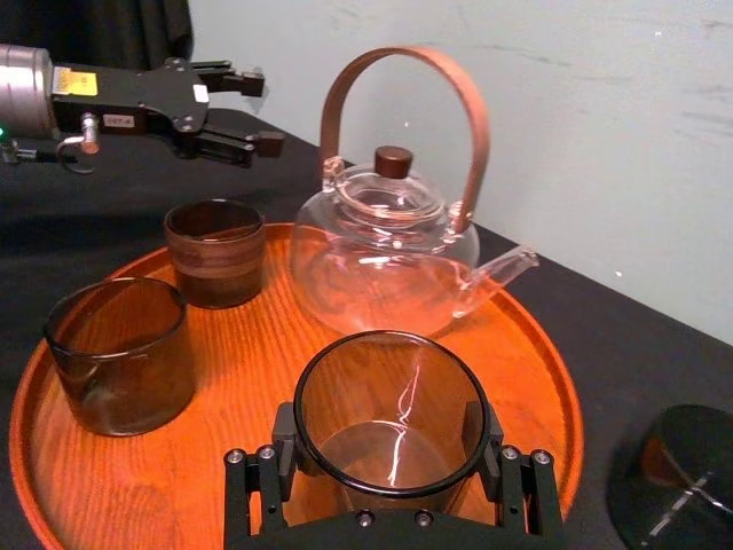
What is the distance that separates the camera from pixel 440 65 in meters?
0.254

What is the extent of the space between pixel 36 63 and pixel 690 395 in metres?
0.493

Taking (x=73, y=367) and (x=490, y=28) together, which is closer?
(x=73, y=367)

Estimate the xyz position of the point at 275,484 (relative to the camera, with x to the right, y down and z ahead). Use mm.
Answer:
(-30, 66, 146)

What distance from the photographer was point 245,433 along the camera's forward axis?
0.817 feet

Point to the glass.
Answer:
[389, 379]

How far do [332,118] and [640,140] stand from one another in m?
0.268

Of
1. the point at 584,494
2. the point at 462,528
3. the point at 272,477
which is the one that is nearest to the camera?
the point at 462,528

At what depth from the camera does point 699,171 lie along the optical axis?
0.363m

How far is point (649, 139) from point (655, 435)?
0.279 m

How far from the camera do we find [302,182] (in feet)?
1.884

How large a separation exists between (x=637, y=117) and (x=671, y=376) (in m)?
0.217

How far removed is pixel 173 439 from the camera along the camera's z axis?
9.54 inches

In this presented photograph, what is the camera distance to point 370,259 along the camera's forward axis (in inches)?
11.68

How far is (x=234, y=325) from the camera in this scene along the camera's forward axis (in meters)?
0.325

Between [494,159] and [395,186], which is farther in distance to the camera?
[494,159]

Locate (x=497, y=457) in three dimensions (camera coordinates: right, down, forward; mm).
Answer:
(45, 61, 156)

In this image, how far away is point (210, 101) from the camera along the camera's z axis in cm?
88.4
